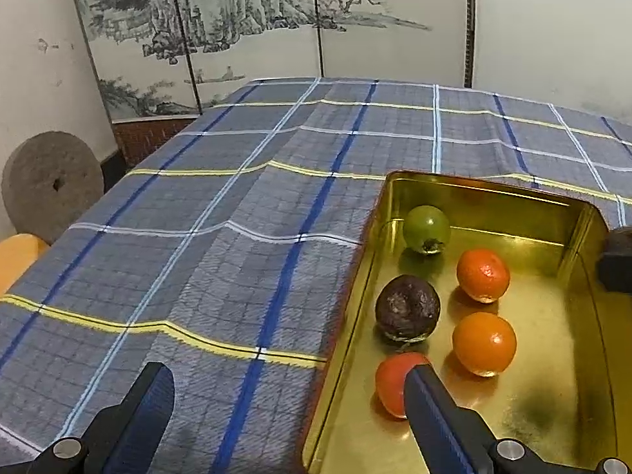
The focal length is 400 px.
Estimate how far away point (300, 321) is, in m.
0.256
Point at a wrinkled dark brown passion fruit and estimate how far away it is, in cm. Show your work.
Pixel: (408, 303)
Endpoints: (392, 341), (422, 280)
Size in the image = √((422 − 392)² + (341 − 280)²) = 68 px
True size ≈ 4.0 cm
Depth = focal length × true size ÷ size in the image = 400 × 4.0 ÷ 68 = 23.5 cm
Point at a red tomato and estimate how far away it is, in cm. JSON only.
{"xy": [390, 373], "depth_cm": 18.9}
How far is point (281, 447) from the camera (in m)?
0.193
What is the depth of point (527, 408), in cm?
18.6
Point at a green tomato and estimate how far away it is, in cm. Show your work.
Pixel: (426, 227)
Endpoints: (426, 205), (426, 254)
Size in the image = 254 − 205 = 49 px
True size ≈ 3.5 cm
Depth = focal length × true size ÷ size in the image = 400 × 3.5 ÷ 49 = 28.6 cm
